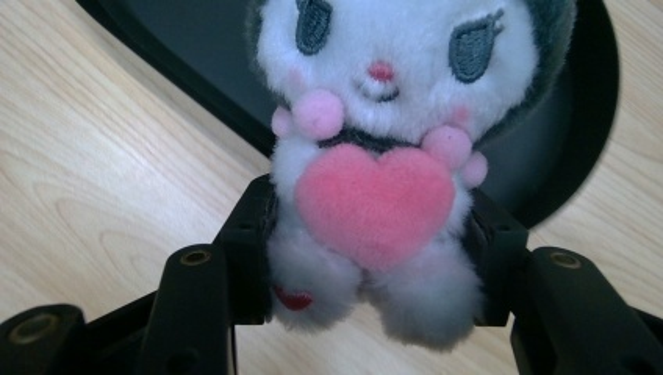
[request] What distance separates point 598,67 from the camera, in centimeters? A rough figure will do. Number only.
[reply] 16
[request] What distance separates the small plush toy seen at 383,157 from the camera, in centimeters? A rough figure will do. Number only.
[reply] 6
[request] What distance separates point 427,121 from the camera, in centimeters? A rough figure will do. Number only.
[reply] 6
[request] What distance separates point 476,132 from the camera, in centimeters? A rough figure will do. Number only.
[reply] 6
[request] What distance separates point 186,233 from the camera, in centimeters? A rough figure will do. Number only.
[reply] 19
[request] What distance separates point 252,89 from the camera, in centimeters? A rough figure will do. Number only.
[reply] 18
